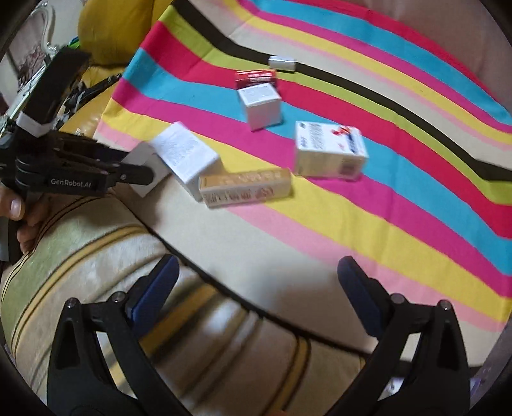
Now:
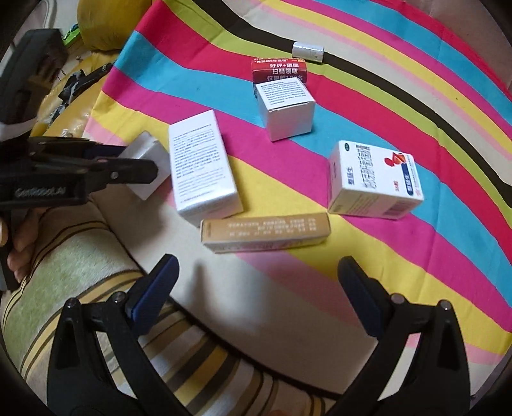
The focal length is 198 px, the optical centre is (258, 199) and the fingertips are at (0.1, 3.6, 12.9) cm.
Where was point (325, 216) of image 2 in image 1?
[288, 170]
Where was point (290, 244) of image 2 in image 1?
[264, 194]
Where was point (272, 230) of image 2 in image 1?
[248, 178]
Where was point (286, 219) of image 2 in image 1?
[259, 172]
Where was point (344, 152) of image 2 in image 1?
[300, 128]
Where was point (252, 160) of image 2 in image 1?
[235, 143]
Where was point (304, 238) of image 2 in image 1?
[273, 185]
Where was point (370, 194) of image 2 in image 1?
[319, 153]
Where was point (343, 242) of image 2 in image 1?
[308, 196]
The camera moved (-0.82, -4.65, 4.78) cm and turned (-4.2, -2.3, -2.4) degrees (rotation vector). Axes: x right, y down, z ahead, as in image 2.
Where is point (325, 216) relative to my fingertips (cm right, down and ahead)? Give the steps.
In image 1: (288, 170)
Lens distortion: small
Without the rotation = (288, 170) rotated by (4.2, 2.3, 2.4) degrees = (298, 156)
Disparity in y = 156 - 216 = -60 px
Pixels from centre = 156 - 199 = -43 px
Depth = (focal length * move down - pixels from centre * move ahead) / disparity = (198 * (-4.65) - (-43) * 4.78) / (-60) = (-920.7 - (-205.54)) / (-60) = -715.16 / (-60) = 11.9 cm
Right of the camera ~ 4.2 cm
Down from the camera ~ 1.0 cm
From the fingertips = (right, down, depth) - fingertips = (4.2, 1.0, 11.9) - (0.1, 3.6, 12.9) = (4.1, -2.6, -1.0) cm
Between the fingers? no
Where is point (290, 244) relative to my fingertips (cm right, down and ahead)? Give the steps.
In image 1: (264, 194)
Lens distortion: small
Without the rotation = (264, 194) rotated by (4.2, 2.3, 2.4) degrees = (273, 180)
Disparity in y = 180 - 244 = -64 px
Pixels from centre = 180 - 199 = -19 px
Depth = (focal length * move down - pixels from centre * move ahead) / disparity = (198 * (-4.65) - (-19) * 4.78) / (-64) = (-920.7 - (-90.82)) / (-64) = -829.88 / (-64) = 13.0 cm
Right of the camera = (x - centre x) * depth / focal length = (290 - 258) * 13.0 / 198 = 2.1 cm
Down from the camera = (y - centre y) * depth / focal length = (244 - 199) * 13.0 / 198 = 3.0 cm
From the fingertips = (right, down, depth) - fingertips = (2.1, 3.0, 13.0) - (0.1, 3.6, 12.9) = (2.0, -0.6, 0.1) cm
Between the fingers? yes
